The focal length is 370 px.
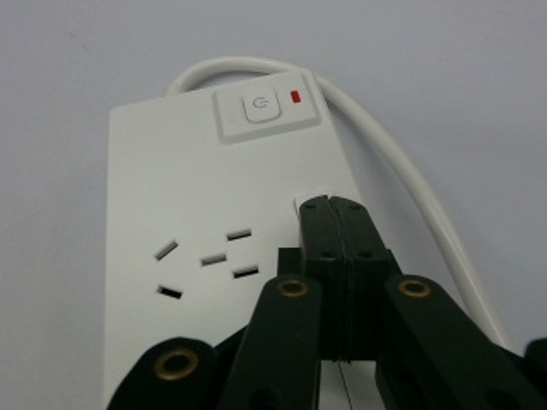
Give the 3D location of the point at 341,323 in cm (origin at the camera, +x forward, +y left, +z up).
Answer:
(7.8, -1.4, -2.5)

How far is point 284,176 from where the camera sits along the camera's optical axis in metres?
0.129

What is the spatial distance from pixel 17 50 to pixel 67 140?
85 millimetres

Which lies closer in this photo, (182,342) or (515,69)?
(182,342)

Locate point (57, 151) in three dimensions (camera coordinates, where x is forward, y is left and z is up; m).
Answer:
(0.179, 0.101, 0.025)

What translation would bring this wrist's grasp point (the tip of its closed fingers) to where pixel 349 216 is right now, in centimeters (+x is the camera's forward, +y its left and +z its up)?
(-2.0, -0.3, 0.6)

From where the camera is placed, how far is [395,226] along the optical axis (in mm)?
143

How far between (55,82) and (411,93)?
0.186 m

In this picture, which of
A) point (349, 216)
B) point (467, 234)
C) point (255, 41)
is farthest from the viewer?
point (255, 41)

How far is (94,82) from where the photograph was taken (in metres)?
0.201

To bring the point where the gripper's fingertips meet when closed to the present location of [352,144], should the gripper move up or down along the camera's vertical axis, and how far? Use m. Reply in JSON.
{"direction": "up", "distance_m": 0.036}

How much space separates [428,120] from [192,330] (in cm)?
13.7

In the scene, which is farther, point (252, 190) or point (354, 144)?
point (354, 144)

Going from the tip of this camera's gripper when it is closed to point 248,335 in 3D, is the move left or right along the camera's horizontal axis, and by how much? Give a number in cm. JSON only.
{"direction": "left", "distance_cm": 2.0}

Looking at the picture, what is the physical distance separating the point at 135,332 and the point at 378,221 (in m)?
0.094

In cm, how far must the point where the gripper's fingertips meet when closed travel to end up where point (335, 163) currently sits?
3.1

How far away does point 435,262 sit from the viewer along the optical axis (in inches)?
5.29

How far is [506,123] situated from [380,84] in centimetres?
6.2

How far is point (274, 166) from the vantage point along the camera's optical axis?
132mm

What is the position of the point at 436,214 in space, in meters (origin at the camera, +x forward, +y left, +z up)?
(0.119, -0.054, -0.003)

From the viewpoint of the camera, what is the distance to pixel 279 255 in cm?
10.3

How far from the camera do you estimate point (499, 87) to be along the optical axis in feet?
0.578

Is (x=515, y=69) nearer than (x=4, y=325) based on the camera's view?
No

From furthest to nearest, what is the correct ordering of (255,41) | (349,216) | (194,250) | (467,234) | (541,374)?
1. (255,41)
2. (467,234)
3. (194,250)
4. (349,216)
5. (541,374)

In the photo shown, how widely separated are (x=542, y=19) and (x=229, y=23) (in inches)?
7.04

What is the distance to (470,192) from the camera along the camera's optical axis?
0.148 m

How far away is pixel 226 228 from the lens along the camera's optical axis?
0.121 m
